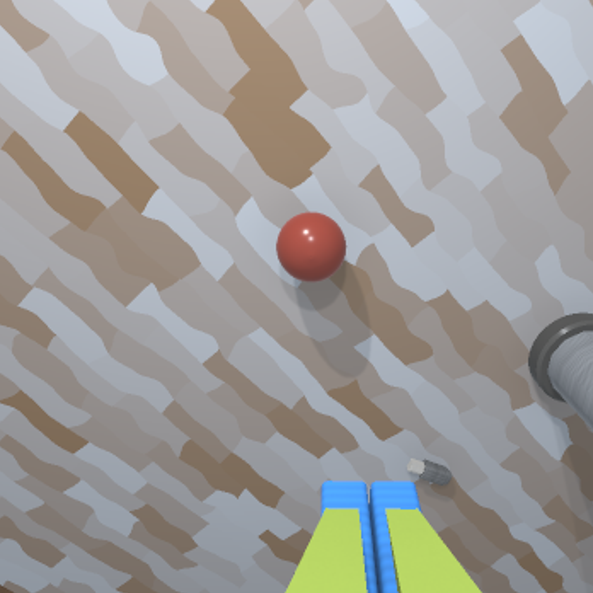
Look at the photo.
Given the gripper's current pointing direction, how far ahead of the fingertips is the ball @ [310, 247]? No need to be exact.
Approx. 250 millimetres

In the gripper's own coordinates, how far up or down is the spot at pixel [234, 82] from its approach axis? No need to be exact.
116 millimetres up

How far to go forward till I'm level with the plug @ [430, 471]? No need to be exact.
Approx. 298 millimetres

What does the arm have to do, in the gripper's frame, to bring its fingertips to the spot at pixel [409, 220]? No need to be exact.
61 millimetres right / 9 millimetres up / 309 millimetres forward

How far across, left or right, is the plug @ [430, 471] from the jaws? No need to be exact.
96 millimetres right

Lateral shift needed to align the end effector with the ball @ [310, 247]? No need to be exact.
23 millimetres left

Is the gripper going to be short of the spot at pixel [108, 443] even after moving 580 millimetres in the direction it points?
No

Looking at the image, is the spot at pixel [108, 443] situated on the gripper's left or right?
Left

